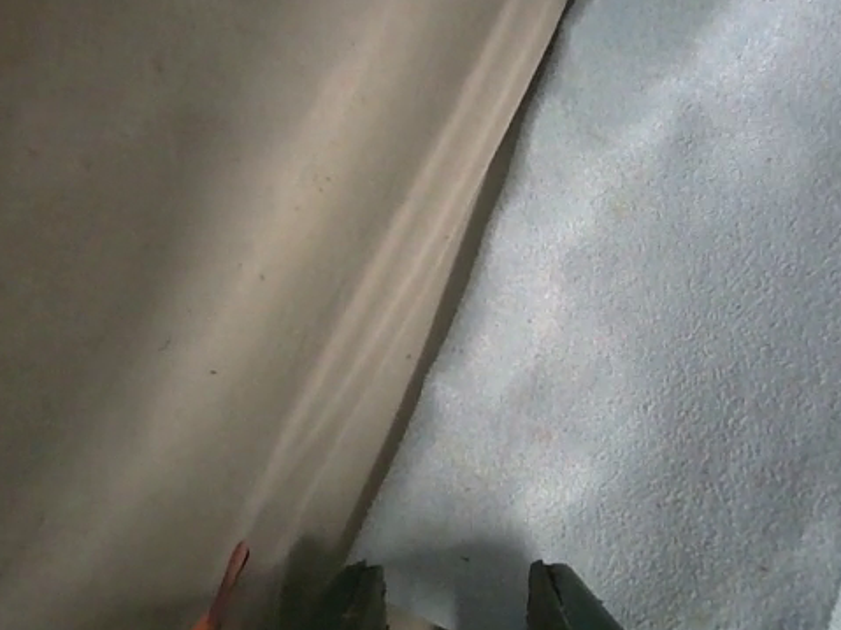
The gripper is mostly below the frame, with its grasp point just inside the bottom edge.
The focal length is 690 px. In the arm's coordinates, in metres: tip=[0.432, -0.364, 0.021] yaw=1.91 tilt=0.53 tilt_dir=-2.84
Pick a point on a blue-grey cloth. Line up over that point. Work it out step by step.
Blue-grey cloth: pixel (734, 285)
Spot straight below the gripper: (456, 604)
Gap right in the picture ≈ 0.039 m
Gap up in the picture ≈ 0.045 m
Picture right, in the arm's axes = (cos(yaw), sin(yaw)) = (cos(1.91), sin(1.91)) = (-0.333, 0.943)
Picture up, in the arm's axes = (-sin(yaw), cos(yaw)) = (-0.943, -0.333)
Move = gap right × picture right + gap up × picture up = 0.039 × (-0.333, 0.943) + 0.045 × (-0.943, -0.333) = (-0.055, 0.022) m
Target = tip + move = (0.432, -0.364) + (-0.055, 0.022) = (0.377, -0.342) m
Length of the move = √((-0.055)² + 0.022²) = 0.059 m
Lined up before the move (within 0.02 m)? 0.059 ≥ 0.02, so no
